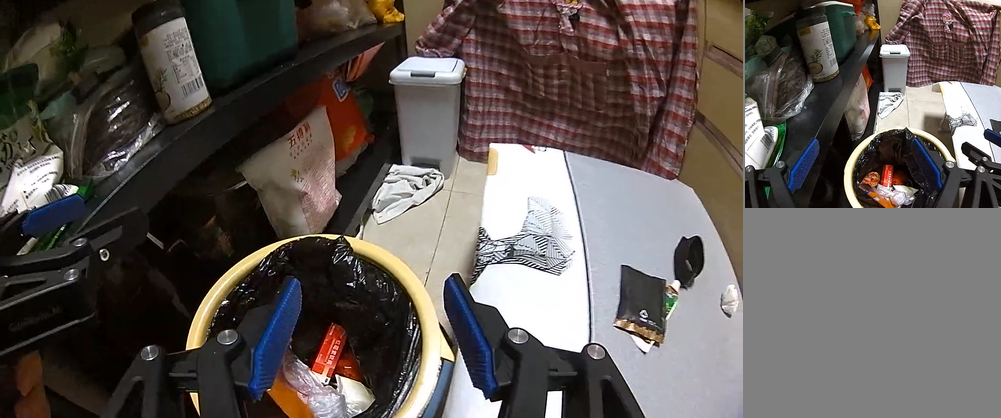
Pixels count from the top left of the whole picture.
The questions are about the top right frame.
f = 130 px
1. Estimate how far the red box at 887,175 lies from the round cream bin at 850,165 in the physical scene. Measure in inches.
About 8.4 in.
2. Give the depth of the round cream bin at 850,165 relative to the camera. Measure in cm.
About 28.5 cm.
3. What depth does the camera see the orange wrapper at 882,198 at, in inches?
About 12.6 in.
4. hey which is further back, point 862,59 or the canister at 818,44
Point 862,59.
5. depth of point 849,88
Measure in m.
About 0.255 m.
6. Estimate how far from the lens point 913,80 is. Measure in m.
About 1.000 m.
